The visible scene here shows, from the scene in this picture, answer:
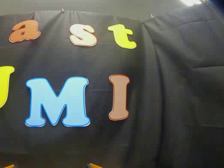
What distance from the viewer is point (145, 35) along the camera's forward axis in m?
1.07

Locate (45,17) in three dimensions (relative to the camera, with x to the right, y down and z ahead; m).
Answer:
(-0.412, -0.593, 0.836)

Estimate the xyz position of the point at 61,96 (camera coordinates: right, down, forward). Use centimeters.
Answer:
(-26.3, 7.3, 69.1)

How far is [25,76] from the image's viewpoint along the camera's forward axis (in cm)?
64.6

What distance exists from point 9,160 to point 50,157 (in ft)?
0.80

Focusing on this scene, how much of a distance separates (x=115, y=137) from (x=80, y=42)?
0.71 meters

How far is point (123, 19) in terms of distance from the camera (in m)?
1.10

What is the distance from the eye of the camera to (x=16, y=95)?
0.59 m

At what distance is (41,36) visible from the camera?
76.3cm

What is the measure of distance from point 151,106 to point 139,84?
18.0 cm

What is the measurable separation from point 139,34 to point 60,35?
64.2 cm

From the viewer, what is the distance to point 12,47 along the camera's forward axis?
2.163 feet

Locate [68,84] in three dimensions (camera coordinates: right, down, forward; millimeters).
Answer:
(-233, 0, 725)

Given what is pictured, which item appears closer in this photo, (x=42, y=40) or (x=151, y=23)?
(x=42, y=40)

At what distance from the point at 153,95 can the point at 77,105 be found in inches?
20.66

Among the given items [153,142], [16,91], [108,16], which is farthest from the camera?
[108,16]

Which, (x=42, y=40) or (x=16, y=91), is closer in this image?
(x=16, y=91)

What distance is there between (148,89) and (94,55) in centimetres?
42.3

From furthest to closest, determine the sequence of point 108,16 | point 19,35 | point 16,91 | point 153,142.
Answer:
point 108,16, point 153,142, point 19,35, point 16,91

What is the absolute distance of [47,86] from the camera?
2.207 feet

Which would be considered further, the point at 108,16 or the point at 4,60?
the point at 108,16

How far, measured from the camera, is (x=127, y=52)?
970mm

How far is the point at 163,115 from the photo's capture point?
92.5cm
